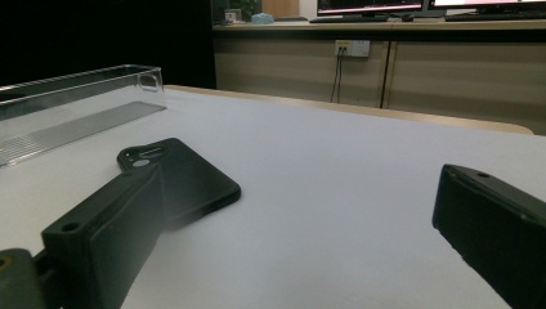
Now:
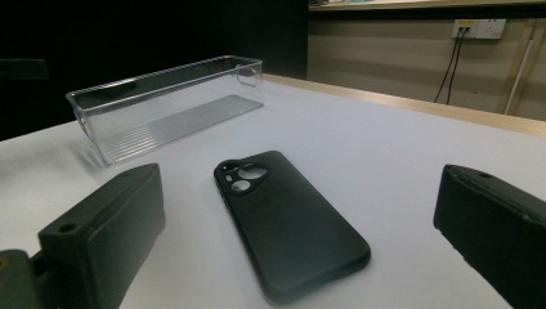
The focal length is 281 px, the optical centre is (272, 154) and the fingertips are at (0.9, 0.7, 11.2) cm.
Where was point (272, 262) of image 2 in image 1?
[165, 205]
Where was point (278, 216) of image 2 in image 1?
[172, 177]
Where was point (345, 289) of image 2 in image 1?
[221, 215]
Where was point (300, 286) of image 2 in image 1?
[185, 216]
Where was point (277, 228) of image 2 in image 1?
[170, 184]
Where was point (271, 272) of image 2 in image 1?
[164, 211]
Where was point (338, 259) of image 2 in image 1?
[215, 195]
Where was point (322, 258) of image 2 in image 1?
[204, 196]
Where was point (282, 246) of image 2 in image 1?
[174, 194]
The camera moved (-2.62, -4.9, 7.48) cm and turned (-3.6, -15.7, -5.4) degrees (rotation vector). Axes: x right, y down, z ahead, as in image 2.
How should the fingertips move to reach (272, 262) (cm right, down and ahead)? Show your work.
Match in image 1: (165, 205)
Lens distortion: small
Without the rotation = (165, 205) rotated by (3.6, 15.7, 5.4) degrees = (244, 178)
Parallax in y = 178 − 262 = -84 px
Pixels from centre = 178 − 154 = 24 px
Depth = (focal length × move down − pixels from centre × move ahead) ÷ parallax = (281 × (-4.9) − 24 × 7.48) ÷ (-84) = (-1376.9 − 179.52) ÷ (-84) = -1556.42 ÷ (-84) = 18.5 cm
Right of the camera = (x − centre x) × depth ÷ focal length = (272 − 272) × 18.5 ÷ 281 = 0.0 cm
Down from the camera = (y − centre y) × depth ÷ focal length = (262 − 154) × 18.5 ÷ 281 = 7.1 cm
From the fingertips = (right, down, depth) − fingertips = (0.0, 7.1, 18.5) − (0.9, 0.7, 11.2) = (-0.9, 6.4, 7.3) cm
Is that point where the fingertips would close? no
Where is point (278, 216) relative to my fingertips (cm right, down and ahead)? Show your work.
Match in image 1: (172, 177)
Lens distortion: small
Without the rotation = (172, 177) rotated by (3.6, 15.7, 5.4) degrees = (252, 153)
Parallax in y = 153 − 216 = -63 px
Pixels from centre = 153 − 154 = -1 px
Depth = (focal length × move down − pixels from centre × move ahead) ÷ parallax = (281 × (-4.9) − (-1) × 7.48) ÷ (-63) = (-1376.9 − (-7.48)) ÷ (-63) = -1369.42 ÷ (-63) = 21.7 cm
Right of the camera = (x − centre x) × depth ÷ focal length = (278 − 272) × 21.7 ÷ 281 = 0.5 cm
Down from the camera = (y − centre y) × depth ÷ focal length = (216 − 154) × 21.7 ÷ 281 = 4.8 cm
From the fingertips = (right, down, depth) − fingertips = (0.5, 4.8, 21.7) − (0.9, 0.7, 11.2) = (-0.4, 4.1, 10.5) cm
Is that point where the fingertips would close? no
